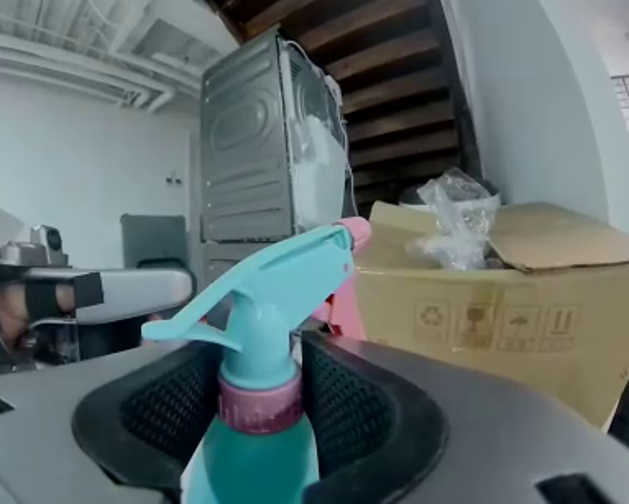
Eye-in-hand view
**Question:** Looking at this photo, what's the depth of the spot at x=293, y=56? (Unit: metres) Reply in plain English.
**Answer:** In this image, the depth of the spot at x=293, y=56 is roughly 0.785 metres.

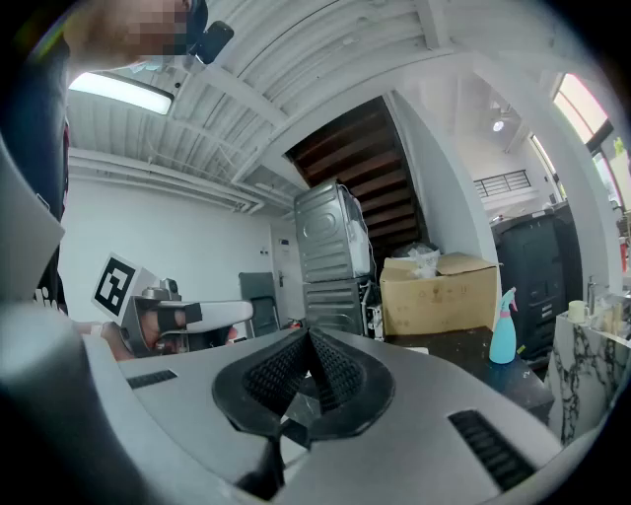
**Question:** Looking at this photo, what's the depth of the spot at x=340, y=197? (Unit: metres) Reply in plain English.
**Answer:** In this image, the depth of the spot at x=340, y=197 is roughly 1.154 metres.

